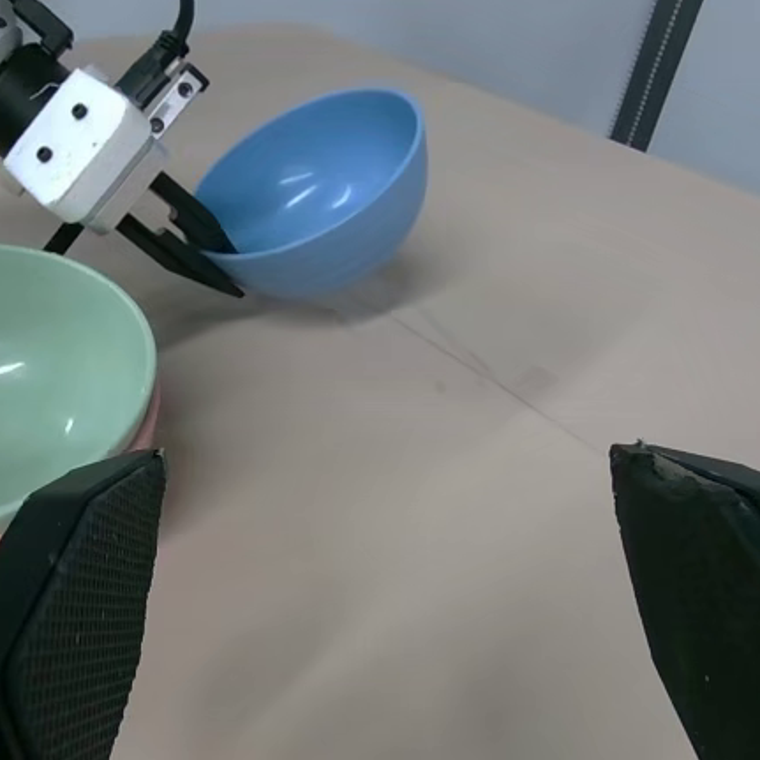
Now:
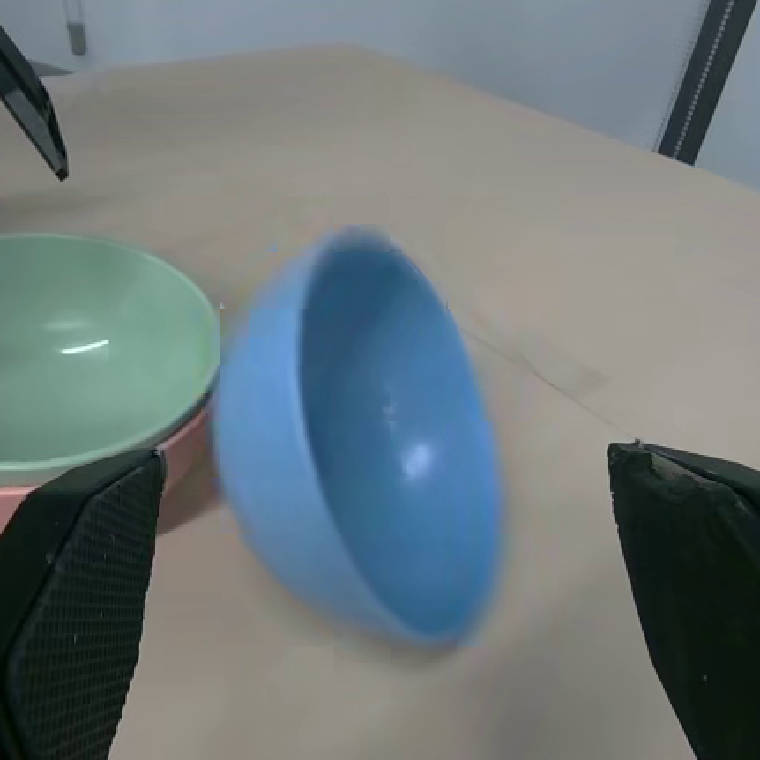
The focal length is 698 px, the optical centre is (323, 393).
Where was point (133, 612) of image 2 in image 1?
on the gripper
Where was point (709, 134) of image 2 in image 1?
[661, 120]
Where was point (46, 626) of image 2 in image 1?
on the gripper
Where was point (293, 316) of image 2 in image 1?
moved
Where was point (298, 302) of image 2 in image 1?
moved
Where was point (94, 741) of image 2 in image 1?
on the gripper
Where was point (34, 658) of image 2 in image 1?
on the gripper
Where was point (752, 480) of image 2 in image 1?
on the gripper
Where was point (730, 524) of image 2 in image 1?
on the gripper
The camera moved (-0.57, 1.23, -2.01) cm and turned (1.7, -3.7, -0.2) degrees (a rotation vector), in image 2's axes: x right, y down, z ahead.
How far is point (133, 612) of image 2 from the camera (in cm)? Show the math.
In image 1: it moves with the camera, so can't triangulate
Depth by eye ≈ 8.6 cm
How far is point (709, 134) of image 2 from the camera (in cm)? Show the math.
In image 1: (661, 120)
Lens distortion: small
Without the rotation = (661, 120) rotated by (-1.7, 3.7, 0.2) degrees = (715, 136)
Shift in x = 715 - 709 = 6 px, too small to triangulate
Depth by eye ≈ 81.9 cm
